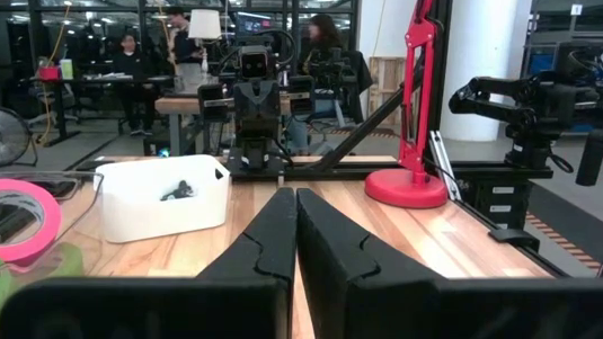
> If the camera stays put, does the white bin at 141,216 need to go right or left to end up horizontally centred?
Right
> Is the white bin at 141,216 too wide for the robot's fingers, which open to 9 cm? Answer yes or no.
Yes
